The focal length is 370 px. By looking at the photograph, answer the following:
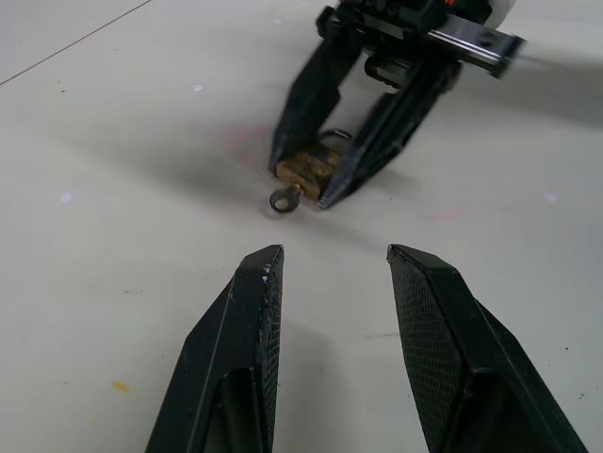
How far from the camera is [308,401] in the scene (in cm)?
10.1

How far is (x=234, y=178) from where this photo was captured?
16.3 cm

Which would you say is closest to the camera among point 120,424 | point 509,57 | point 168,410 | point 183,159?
point 168,410

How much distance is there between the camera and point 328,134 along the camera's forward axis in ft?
0.592

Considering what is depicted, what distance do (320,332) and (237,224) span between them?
2.30 inches

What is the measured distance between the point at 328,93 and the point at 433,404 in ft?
0.451

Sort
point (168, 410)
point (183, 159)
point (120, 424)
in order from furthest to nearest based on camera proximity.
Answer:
point (183, 159)
point (120, 424)
point (168, 410)

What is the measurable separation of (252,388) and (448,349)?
0.114 feet

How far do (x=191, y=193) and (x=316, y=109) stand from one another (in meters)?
0.066

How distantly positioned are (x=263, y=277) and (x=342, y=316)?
1.74 inches

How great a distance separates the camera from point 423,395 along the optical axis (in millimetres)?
78

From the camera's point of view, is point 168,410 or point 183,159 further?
point 183,159

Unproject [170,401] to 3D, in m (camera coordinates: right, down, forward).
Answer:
(-0.021, 0.027, 0.058)

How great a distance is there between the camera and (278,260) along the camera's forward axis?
10.4cm

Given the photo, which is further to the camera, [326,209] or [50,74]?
[50,74]

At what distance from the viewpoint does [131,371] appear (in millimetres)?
111

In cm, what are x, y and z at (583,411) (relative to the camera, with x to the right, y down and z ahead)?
(8.1, 5.2, 10.6)

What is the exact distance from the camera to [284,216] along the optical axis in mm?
151

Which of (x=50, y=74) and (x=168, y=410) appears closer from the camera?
(x=168, y=410)

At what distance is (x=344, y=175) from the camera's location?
0.494 feet

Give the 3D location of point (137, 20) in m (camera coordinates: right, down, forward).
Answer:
(-0.114, -0.145, 0.255)

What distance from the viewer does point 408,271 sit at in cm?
8.9

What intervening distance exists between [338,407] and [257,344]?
48mm
